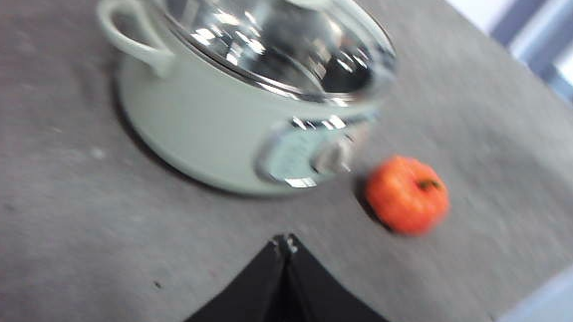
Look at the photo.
Is the pot at pixel (218, 70) less than 30 centimetres from the gripper's fingertips?
Yep.
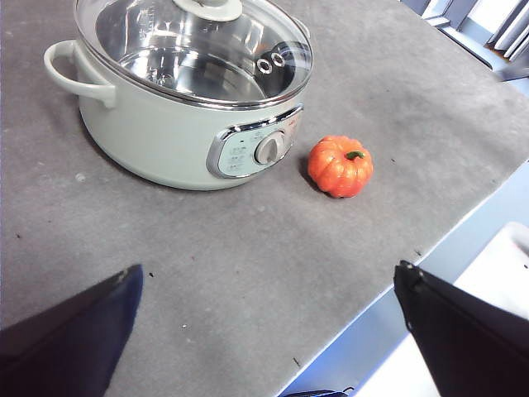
Is the orange pumpkin at pixel (340, 165) less than 20 centimetres from the gripper's fingertips?
Nope.
